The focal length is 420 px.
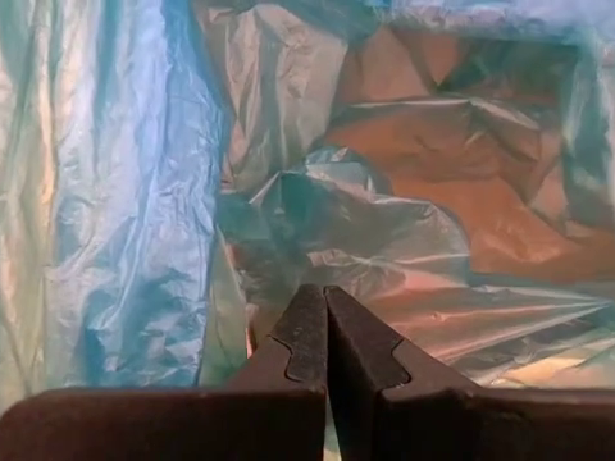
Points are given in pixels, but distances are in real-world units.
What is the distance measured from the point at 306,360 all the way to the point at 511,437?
34 millimetres

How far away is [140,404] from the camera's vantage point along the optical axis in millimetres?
33

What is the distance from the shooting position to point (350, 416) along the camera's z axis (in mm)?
77

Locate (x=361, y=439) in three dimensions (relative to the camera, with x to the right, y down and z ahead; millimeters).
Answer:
(9, 36, 71)

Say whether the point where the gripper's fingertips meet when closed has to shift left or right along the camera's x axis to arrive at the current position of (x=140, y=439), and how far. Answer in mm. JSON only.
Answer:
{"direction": "left", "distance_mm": 20}

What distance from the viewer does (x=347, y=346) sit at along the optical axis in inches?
2.99

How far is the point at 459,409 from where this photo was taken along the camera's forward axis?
0.040 metres

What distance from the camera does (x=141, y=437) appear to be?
0.113 ft

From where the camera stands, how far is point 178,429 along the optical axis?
0.113ft

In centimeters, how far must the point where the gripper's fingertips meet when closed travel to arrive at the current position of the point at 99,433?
7.9

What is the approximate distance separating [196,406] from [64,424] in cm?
1.1

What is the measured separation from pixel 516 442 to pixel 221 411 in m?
0.026

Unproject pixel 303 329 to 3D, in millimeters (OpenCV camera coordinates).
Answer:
(-1, 18, 77)

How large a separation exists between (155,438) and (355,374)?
0.044 meters

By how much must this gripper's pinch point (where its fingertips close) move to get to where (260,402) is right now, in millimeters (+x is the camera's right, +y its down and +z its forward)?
(-10, -6, -75)

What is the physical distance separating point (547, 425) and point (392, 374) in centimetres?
2.7

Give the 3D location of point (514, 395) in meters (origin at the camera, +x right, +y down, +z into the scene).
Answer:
(0.018, 0.014, 0.036)

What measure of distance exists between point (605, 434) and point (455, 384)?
2.4cm

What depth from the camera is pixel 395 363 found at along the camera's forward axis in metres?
0.065

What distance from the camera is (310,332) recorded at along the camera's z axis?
7.6 cm

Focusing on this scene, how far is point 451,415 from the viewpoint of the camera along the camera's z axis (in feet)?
0.137
